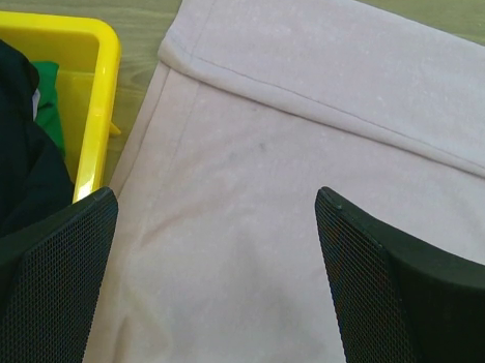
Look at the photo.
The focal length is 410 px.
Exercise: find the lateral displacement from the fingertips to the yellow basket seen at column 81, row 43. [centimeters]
left 9
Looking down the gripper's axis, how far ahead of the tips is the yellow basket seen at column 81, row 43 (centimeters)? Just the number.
15
